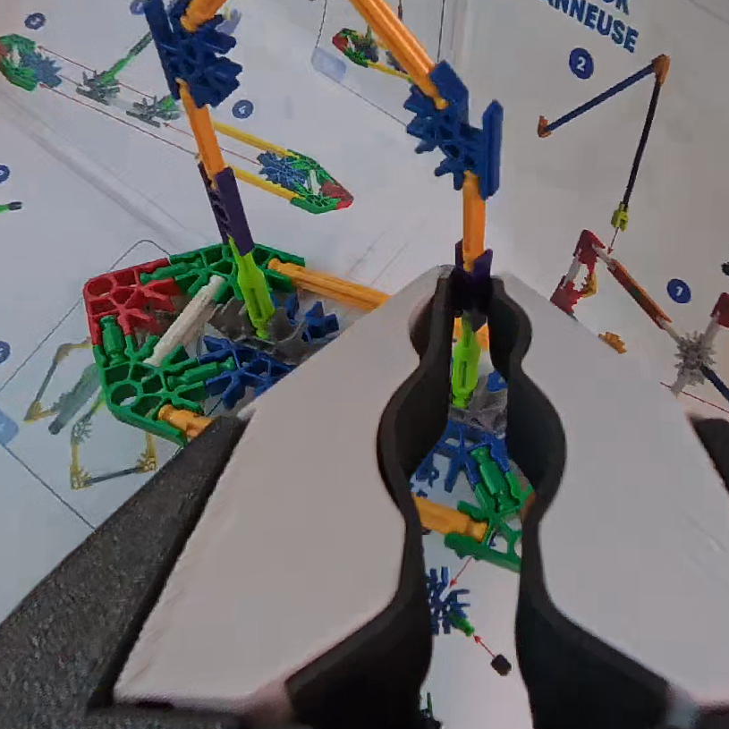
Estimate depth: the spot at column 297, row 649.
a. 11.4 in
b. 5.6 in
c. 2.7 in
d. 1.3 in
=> c
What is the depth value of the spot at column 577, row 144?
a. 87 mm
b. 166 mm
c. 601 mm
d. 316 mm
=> b
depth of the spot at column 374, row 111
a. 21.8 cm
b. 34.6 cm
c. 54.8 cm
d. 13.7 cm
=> a
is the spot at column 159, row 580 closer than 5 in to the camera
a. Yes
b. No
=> a
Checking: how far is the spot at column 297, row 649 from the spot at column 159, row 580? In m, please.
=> 0.018 m
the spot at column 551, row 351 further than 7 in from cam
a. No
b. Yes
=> a
